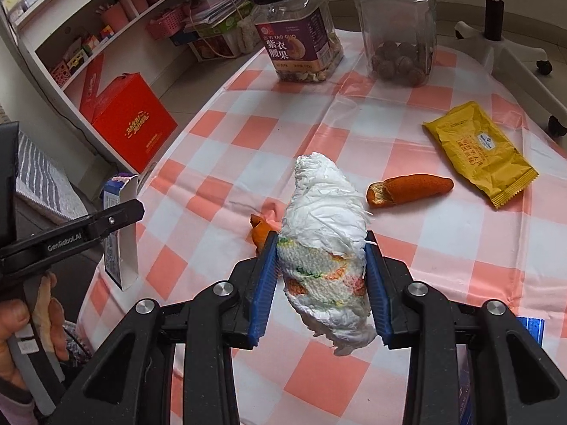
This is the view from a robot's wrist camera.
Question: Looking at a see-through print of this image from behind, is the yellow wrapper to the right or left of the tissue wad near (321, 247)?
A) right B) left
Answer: B) left

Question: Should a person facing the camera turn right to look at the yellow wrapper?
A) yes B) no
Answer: B) no

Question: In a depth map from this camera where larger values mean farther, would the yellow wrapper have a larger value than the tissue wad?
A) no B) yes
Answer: B) yes

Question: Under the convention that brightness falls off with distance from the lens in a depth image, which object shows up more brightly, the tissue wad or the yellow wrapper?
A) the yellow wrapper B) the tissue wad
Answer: B) the tissue wad

